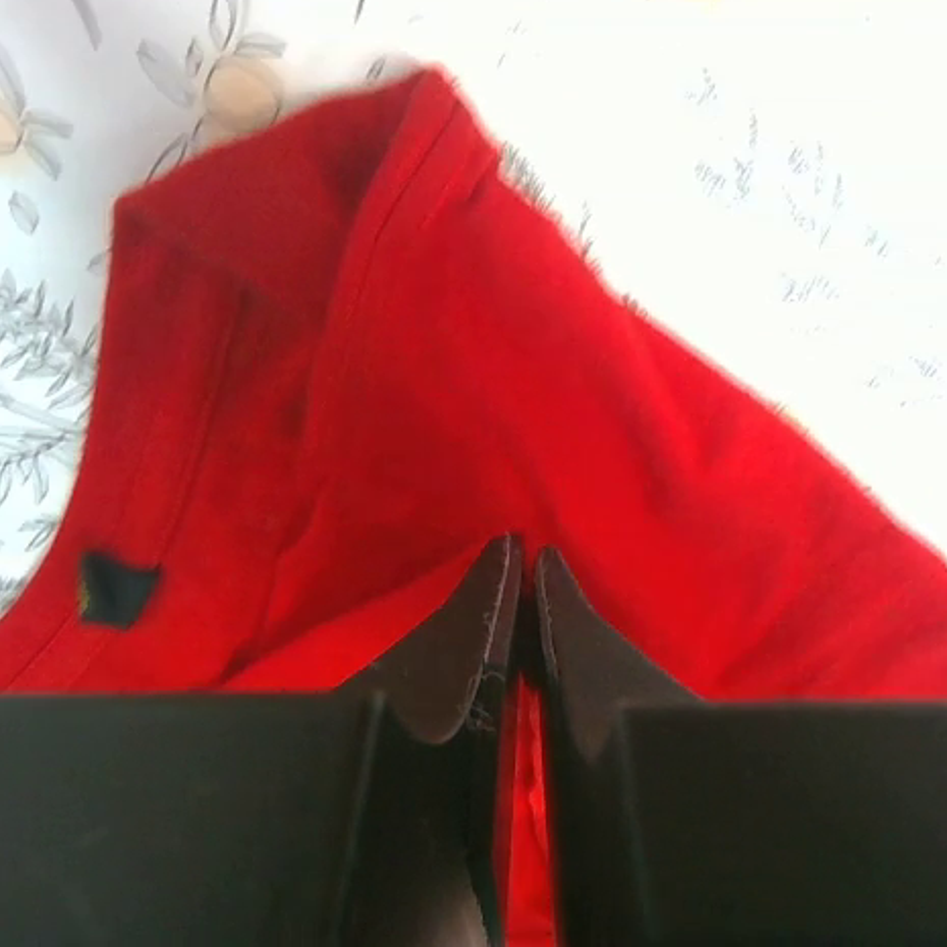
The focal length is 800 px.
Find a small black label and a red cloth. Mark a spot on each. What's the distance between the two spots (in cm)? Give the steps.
Small black label: at (119, 589), depth ≈ 17.3 cm
Red cloth: at (371, 371), depth ≈ 16.0 cm
Offset in the image plane ≈ 7.4 cm
Depth offset = 17.3 - 16.0 = 1.3 cm
Total distance = √(offset in the image plane² + depth offset²) = √(7.4² + 1.3²) = 7.5 cm
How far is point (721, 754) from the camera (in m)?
0.034
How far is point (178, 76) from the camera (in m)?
0.137
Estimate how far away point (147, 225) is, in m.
0.143
